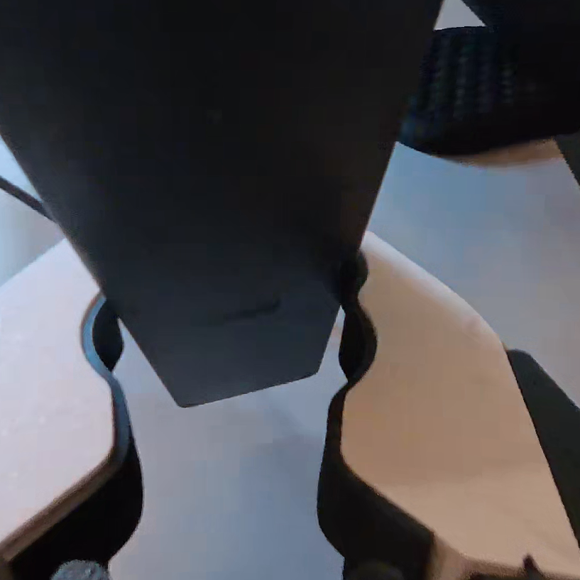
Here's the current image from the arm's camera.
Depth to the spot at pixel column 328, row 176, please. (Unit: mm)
around 78 mm
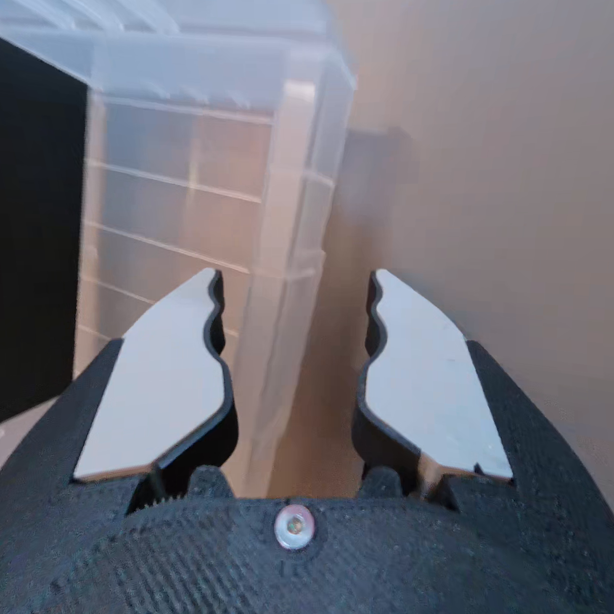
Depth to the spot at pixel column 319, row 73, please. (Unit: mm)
around 93 mm
